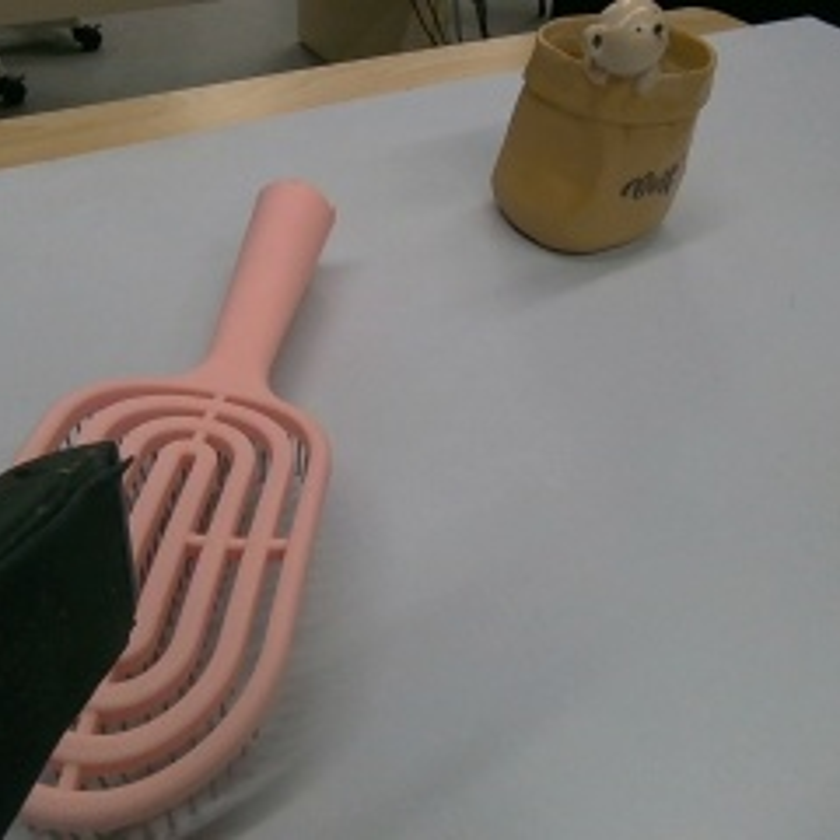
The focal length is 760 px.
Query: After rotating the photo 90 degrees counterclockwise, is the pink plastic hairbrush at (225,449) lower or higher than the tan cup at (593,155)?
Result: lower
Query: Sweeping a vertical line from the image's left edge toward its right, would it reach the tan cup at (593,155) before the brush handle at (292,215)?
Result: no
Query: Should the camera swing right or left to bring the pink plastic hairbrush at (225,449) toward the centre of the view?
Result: left
